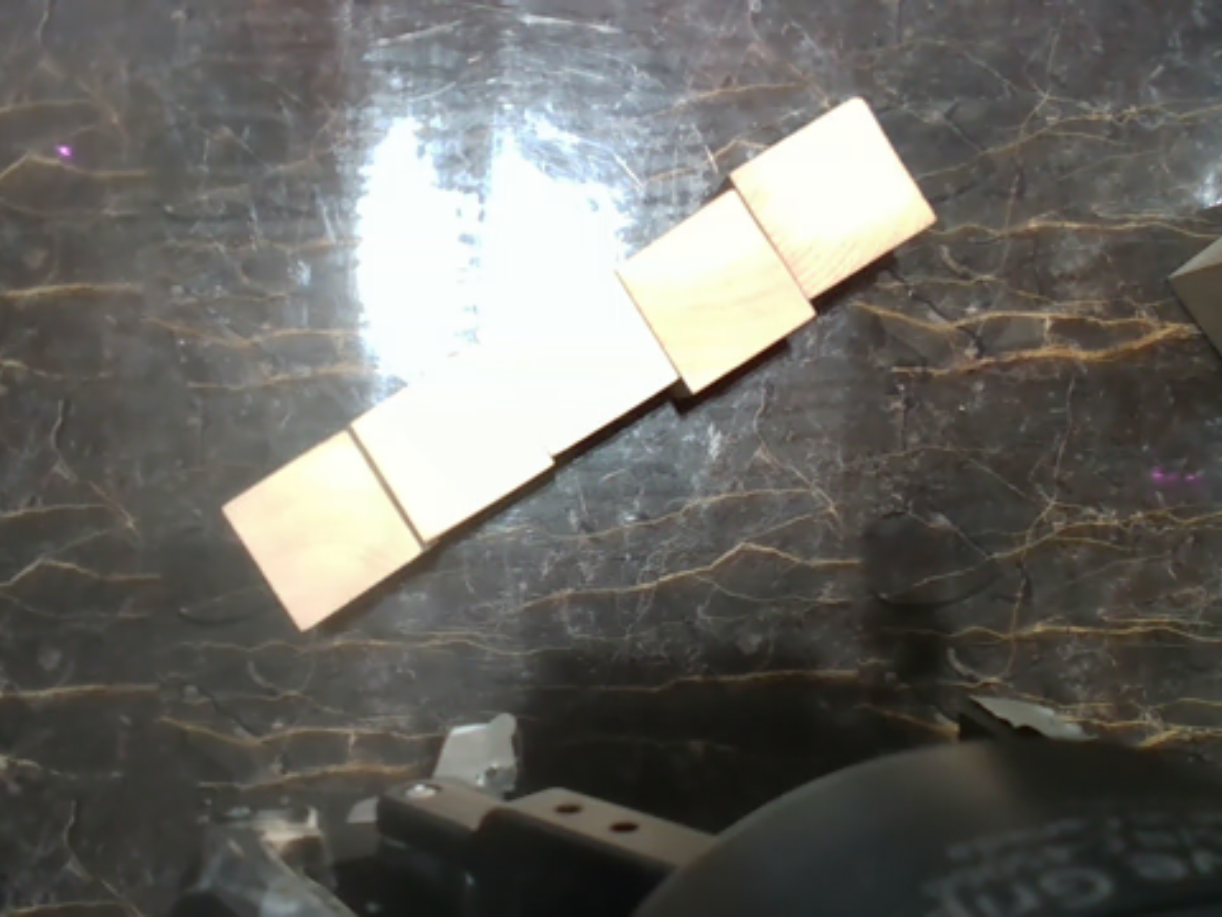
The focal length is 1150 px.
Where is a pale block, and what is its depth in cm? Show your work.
Position in the image: (711, 284)
Edges: (672, 231), (754, 354)
Size in the image = √((754 − 672)² + (354 − 231)²) = 148 px
Actual size ≈ 4.8 cm
Depth = focal length × actual size / size in the image = 1150 × 4.8 / 148 = 37.3 cm
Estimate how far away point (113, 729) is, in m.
0.43
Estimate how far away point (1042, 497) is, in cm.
42.5
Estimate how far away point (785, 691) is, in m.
0.43
